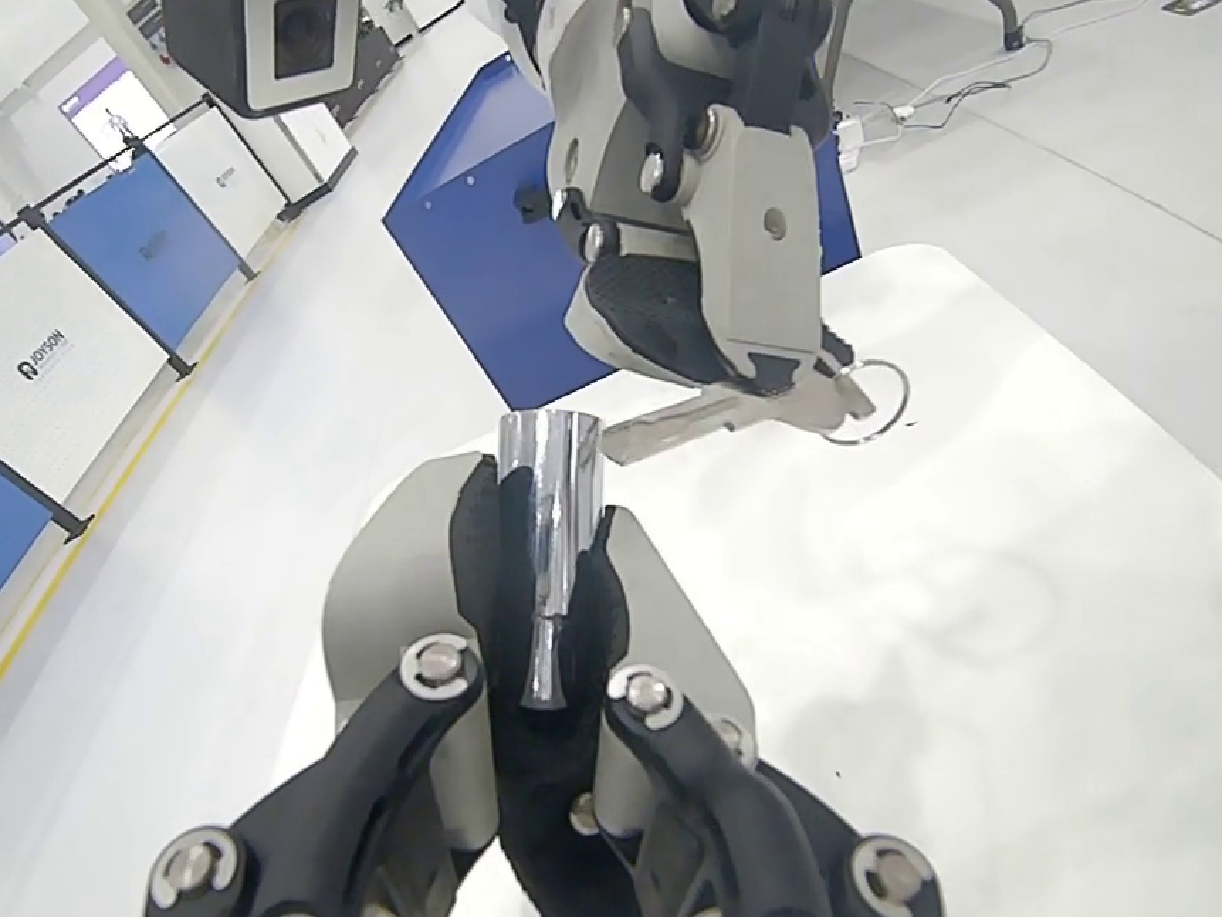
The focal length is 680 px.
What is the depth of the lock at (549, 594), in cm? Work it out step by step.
Physical size ≈ 5.0 cm
Edge pixels: (549, 410), (549, 709)
Size in pixels = 709 − 410 = 299 px
Distance from the camera = focal length × physical size / size in pixels = 680 × 5.0 / 299 = 11.4 cm
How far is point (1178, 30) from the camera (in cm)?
164.5
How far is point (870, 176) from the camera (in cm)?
191.0
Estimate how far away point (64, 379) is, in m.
3.59
